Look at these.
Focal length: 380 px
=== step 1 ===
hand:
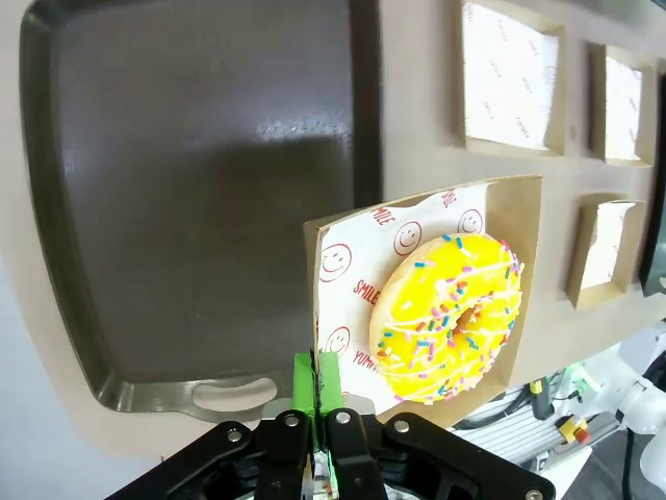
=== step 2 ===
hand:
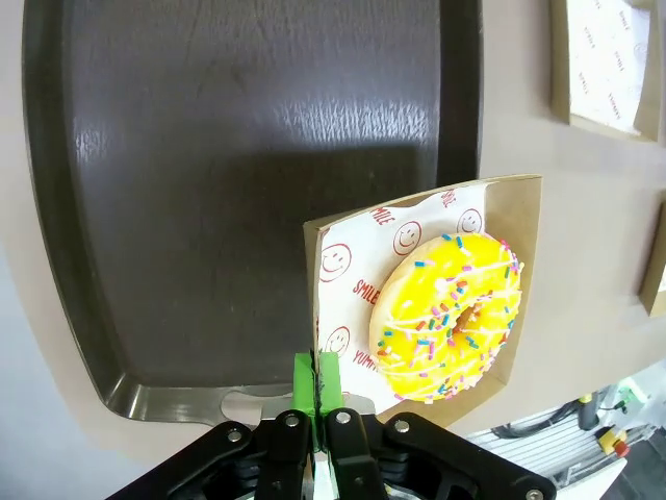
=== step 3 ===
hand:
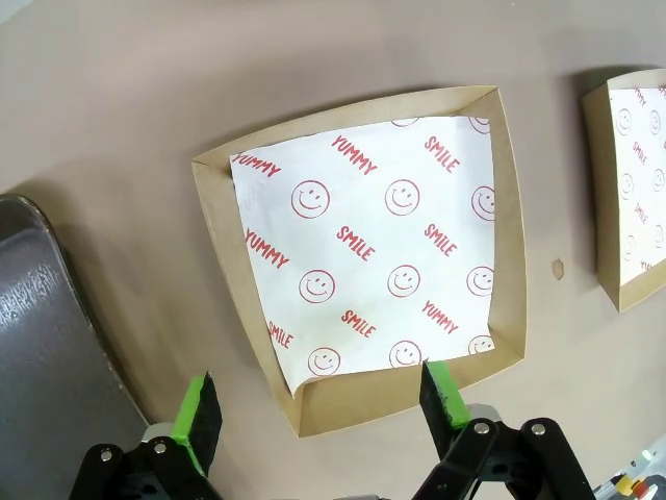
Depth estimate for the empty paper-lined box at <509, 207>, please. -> 164 mm.
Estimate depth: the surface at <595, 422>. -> 271 mm.
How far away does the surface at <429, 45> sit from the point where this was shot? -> 161 mm.
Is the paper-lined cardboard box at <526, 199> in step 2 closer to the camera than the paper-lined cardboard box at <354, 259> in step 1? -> Nope.
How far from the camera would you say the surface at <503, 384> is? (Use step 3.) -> 230 mm.
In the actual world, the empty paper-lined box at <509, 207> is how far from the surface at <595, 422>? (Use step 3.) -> 271 mm.
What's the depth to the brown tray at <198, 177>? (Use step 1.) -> 285 mm.
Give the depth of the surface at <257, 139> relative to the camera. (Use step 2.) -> 225 mm.
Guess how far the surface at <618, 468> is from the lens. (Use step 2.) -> 779 mm.
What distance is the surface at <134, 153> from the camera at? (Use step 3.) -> 159 mm.
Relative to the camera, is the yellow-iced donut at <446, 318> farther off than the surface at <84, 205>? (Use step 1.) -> Nope.
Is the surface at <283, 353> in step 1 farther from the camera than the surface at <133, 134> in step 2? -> Yep.
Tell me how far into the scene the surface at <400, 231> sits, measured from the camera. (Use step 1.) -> 162 mm.
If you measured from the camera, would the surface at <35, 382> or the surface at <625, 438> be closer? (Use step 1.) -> The surface at <35, 382>.
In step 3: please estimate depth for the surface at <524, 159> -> 185 mm.
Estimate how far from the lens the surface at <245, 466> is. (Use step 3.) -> 221 mm.
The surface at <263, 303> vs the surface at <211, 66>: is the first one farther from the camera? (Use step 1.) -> Yep.
